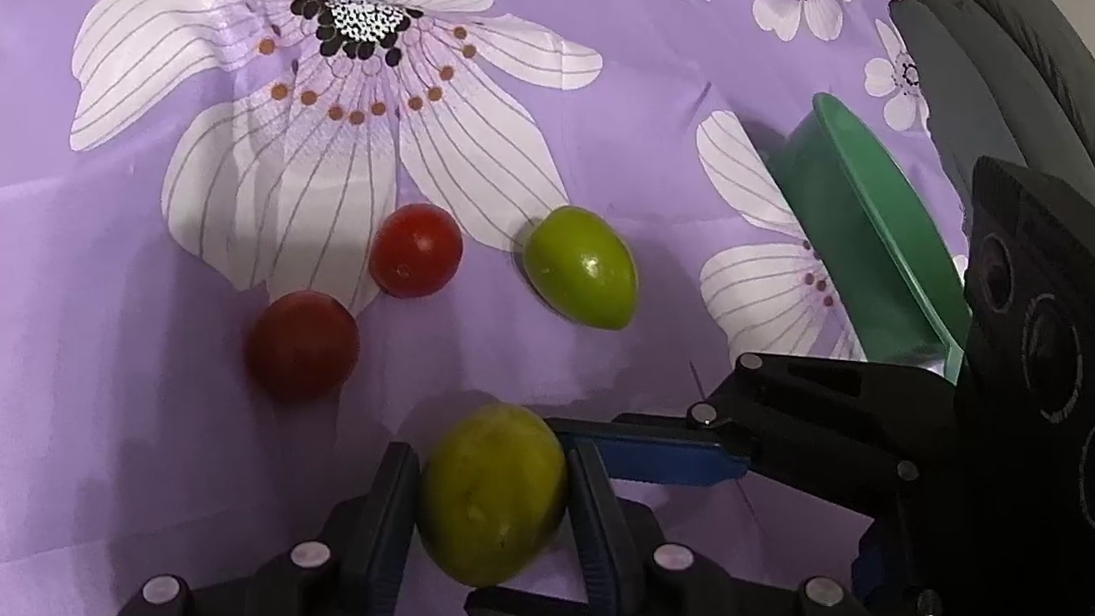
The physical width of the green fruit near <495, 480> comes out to 3 cm.
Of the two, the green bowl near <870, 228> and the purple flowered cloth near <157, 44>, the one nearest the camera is the purple flowered cloth.
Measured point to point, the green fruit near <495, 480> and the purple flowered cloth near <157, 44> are 16 cm apart.
